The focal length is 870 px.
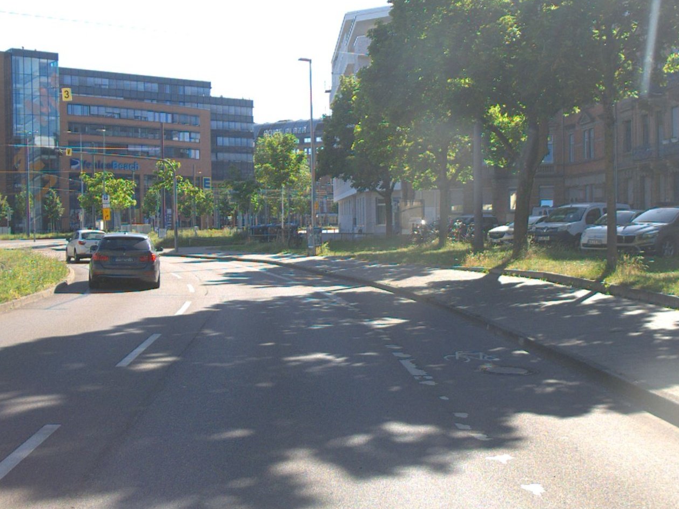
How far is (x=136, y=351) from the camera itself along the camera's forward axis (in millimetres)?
10600

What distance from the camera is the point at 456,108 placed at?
2386 cm

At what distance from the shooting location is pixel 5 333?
12.1 m

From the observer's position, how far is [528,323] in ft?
42.2

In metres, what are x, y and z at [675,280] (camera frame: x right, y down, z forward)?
(5.80, 0.43, 15.37)

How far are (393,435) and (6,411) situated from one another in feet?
10.5

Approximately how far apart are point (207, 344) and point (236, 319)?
10.4ft

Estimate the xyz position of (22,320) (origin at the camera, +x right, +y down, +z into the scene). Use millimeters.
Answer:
(-5096, 1011, 13872)

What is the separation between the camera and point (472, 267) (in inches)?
982

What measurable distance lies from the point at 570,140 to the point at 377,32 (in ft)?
158

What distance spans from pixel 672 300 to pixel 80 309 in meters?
10.1

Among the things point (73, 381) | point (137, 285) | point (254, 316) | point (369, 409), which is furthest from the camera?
point (137, 285)

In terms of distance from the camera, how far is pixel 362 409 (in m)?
7.46

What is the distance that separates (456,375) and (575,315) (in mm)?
4855

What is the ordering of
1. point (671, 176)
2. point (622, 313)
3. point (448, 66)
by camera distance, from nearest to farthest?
point (622, 313) < point (448, 66) < point (671, 176)

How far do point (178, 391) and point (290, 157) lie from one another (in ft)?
131

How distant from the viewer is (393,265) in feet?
95.3

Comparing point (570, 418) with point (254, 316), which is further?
point (254, 316)

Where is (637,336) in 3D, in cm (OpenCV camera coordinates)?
(365, 95, 1092)

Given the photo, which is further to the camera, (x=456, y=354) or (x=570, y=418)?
(x=456, y=354)

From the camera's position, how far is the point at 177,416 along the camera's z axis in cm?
699

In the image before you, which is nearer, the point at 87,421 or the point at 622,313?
the point at 87,421

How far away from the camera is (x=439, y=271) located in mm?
25153
